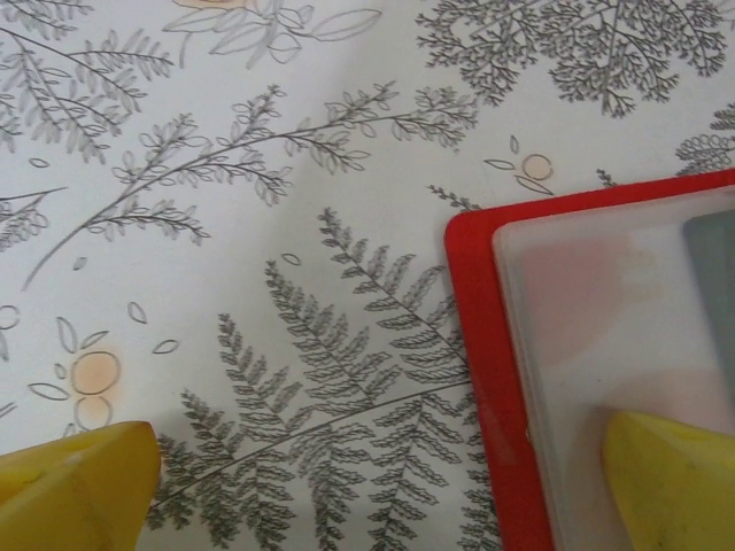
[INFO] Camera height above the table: 0.11 m
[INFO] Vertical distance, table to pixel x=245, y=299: 0.00 m
